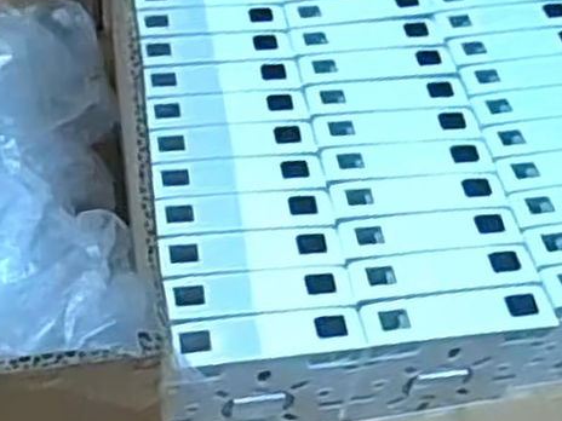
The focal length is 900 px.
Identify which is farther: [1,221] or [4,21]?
[4,21]

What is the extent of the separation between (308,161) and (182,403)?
0.129 metres

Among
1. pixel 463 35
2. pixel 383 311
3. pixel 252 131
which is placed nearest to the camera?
pixel 383 311

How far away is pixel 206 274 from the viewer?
396 millimetres

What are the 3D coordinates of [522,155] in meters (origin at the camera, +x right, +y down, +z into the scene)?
(0.121, -0.028, 0.461)

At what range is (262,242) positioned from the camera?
1.342ft

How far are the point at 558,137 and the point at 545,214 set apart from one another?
1.99 inches

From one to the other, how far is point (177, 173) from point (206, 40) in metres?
0.092

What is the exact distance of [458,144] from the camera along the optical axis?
1.499 ft

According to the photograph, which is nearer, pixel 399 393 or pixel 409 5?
pixel 399 393

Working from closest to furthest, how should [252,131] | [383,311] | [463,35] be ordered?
1. [383,311]
2. [252,131]
3. [463,35]

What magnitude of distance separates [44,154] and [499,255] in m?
0.248

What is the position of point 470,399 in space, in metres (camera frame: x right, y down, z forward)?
(0.093, 0.093, 0.462)

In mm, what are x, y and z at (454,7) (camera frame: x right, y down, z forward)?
(99, -117, 517)

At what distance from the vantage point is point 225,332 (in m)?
0.381

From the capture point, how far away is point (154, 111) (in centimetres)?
44.7

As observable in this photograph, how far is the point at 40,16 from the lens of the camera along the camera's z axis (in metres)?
0.542

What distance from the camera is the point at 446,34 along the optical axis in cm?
50.2

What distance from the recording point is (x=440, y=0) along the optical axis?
0.520 metres

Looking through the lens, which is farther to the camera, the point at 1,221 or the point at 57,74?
the point at 57,74

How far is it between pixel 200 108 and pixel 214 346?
0.131 m

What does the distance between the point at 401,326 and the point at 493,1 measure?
22.4 cm

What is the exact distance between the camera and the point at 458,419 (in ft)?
1.532
